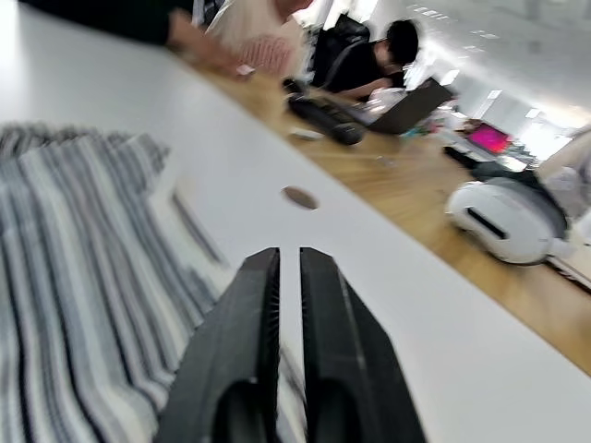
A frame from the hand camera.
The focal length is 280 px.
[request] Can you tell how far the striped cloth at <83, 277> is from the camera? Use a full sentence.
[reply] From where the picture was taken, the striped cloth at <83, 277> is about 17.7cm away.
[request] How far back from the lens is pixel <544, 249>? Use a full sentence.
[reply] The photo places pixel <544, 249> at a depth of 45.5cm.
[request] From this vantage point, how far off is pixel <113, 335>? Use a full sentence.
[reply] Pixel <113, 335> has a depth from the camera of 15.9cm.
[request] Pixel <38, 161> and pixel <151, 378>: which is further from the camera? Use a full sentence.
[reply] Between pixel <38, 161> and pixel <151, 378>, the more distant from the lens is pixel <38, 161>.
[request] Need depth of pixel <78, 286> from the camera. Use a full sentence.
[reply] From where the picture was taken, pixel <78, 286> is about 17.2cm away.
[request] how far behind pixel <97, 426>, depth-wise, is pixel <188, 301>? Use a full sentence.
[reply] Pixel <188, 301> is farther from the camera than pixel <97, 426> by 7.0cm.
